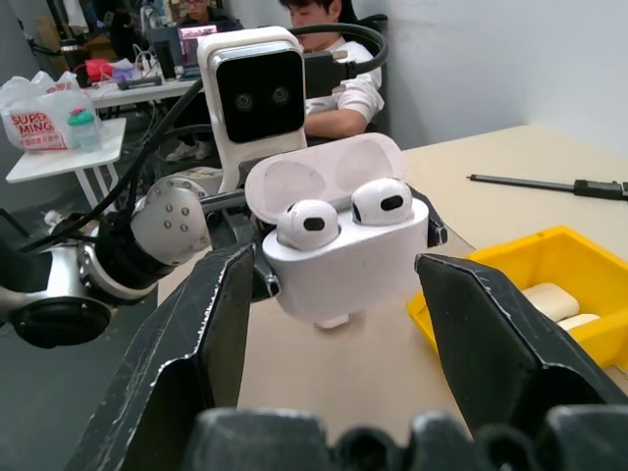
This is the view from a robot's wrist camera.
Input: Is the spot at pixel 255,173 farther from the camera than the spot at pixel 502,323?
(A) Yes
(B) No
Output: A
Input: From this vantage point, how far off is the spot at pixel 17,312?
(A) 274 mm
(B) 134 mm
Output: A
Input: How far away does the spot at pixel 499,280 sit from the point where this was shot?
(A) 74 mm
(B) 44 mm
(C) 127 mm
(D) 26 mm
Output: A
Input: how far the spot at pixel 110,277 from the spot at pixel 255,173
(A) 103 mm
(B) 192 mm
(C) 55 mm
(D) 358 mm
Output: B
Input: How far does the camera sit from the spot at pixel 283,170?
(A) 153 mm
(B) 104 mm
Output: A
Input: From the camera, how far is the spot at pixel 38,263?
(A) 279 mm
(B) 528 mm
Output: A
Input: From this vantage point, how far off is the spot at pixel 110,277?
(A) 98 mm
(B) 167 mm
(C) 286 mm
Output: C
